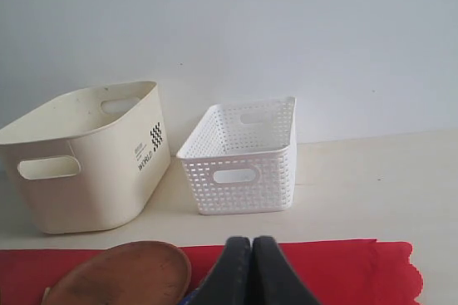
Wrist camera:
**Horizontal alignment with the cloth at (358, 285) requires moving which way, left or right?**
right

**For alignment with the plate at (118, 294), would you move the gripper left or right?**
left

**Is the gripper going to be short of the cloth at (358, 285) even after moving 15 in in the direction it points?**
No

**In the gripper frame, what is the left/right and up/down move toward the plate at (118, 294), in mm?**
130 left, 207 down

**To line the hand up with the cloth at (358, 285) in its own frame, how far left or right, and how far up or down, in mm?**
101 right, 170 down

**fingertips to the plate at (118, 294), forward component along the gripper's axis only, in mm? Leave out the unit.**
242

